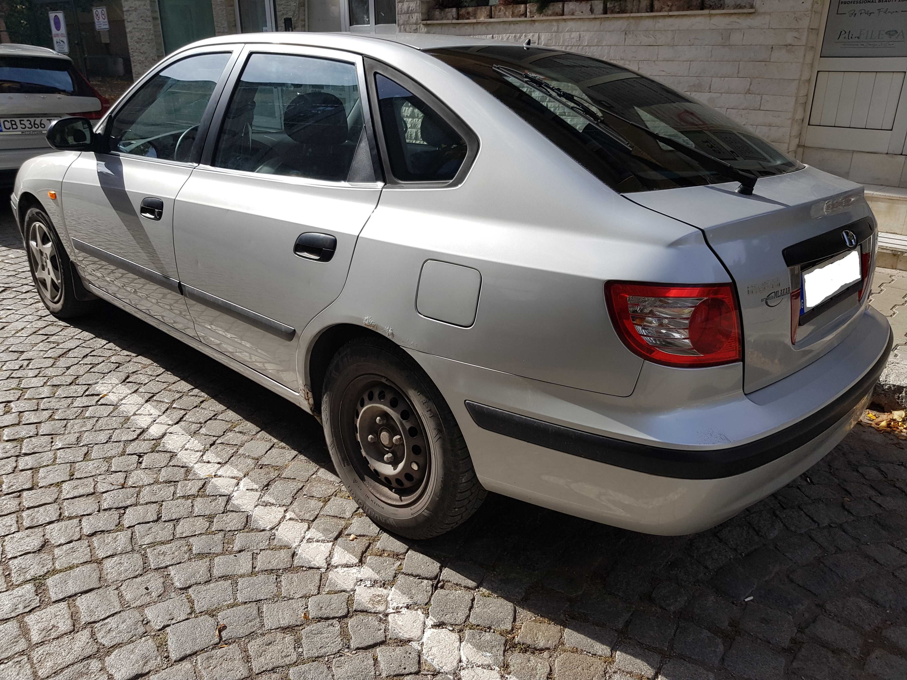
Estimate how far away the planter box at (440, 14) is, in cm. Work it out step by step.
Edges: (427, 13), (458, 13)
Actual size ~ 39.5 cm
Size in pixels = 458 - 427 = 31 px
Focal length ~ 720 px
Depth = focal length * actual size / size in pixels = 720 * 39.5 / 31 = 917.4 cm
